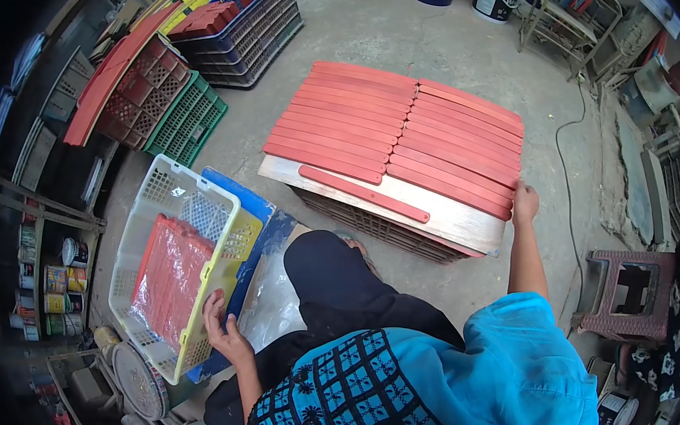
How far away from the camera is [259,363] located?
0.47m

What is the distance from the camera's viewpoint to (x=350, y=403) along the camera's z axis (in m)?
0.18

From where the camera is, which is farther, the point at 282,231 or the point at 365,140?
the point at 282,231

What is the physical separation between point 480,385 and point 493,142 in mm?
559

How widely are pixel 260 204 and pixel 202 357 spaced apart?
438mm

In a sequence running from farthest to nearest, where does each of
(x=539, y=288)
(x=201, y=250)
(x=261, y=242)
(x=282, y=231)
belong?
(x=282, y=231) > (x=261, y=242) > (x=201, y=250) > (x=539, y=288)

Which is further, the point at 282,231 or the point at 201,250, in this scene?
the point at 282,231

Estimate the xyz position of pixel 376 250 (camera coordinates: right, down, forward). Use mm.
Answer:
(124, 130, 837)

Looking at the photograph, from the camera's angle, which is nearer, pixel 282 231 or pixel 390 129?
pixel 390 129

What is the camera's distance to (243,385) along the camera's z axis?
12.71 inches

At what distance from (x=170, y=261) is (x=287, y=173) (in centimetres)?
37.6

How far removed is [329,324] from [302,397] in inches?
7.71

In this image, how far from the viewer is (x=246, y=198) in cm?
61.9

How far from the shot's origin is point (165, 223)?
547 mm

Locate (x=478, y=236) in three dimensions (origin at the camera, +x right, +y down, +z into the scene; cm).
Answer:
(30.3, 5.0, 48.4)

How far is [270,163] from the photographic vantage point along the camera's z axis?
0.60 m

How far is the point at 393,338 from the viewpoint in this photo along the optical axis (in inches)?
9.11

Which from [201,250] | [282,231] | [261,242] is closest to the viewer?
[201,250]

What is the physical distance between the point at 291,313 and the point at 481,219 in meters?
0.57

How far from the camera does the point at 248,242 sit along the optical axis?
1.875ft

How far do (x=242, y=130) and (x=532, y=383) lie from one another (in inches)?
47.76

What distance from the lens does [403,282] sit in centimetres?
79.7

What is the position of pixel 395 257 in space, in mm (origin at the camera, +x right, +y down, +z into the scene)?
(191, 153, 828)
